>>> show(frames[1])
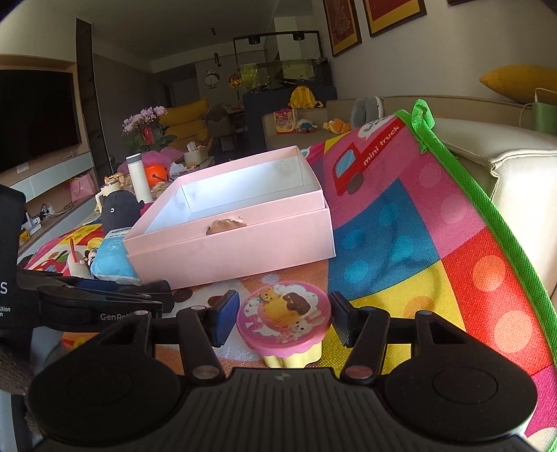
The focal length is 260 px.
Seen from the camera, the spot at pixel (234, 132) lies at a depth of 4.01 m.
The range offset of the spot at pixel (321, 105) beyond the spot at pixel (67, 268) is 2.07 m.
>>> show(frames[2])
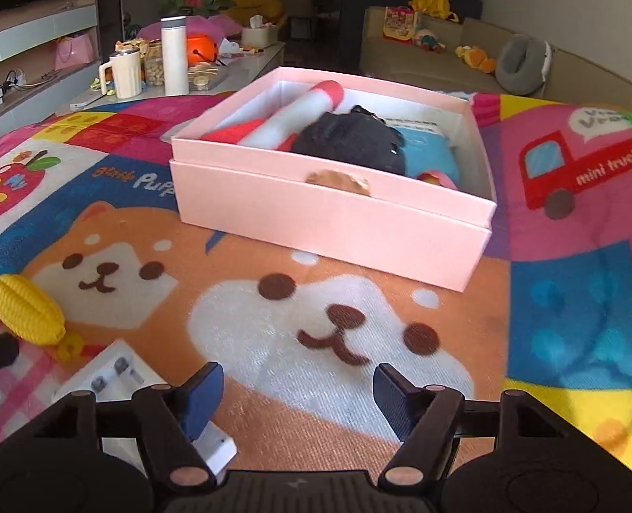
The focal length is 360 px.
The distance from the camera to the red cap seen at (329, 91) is 0.30 m.
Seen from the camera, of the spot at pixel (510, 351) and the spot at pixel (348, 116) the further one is the spot at pixel (348, 116).
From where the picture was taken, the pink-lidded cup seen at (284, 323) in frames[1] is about 0.11 m away.
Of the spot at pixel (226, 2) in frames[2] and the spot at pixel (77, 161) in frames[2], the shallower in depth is the spot at pixel (77, 161) in frames[2].
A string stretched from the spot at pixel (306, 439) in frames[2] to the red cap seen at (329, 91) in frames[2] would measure 0.28 m.
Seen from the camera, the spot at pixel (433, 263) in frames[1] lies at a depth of 0.16 m.
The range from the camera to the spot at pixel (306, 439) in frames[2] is 0.14 m.
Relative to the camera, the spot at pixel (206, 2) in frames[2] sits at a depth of 1.35 m.
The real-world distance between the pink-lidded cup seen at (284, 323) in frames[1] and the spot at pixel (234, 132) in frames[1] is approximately 4.33 m.
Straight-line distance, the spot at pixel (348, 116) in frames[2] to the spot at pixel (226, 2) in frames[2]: 1.75 m.
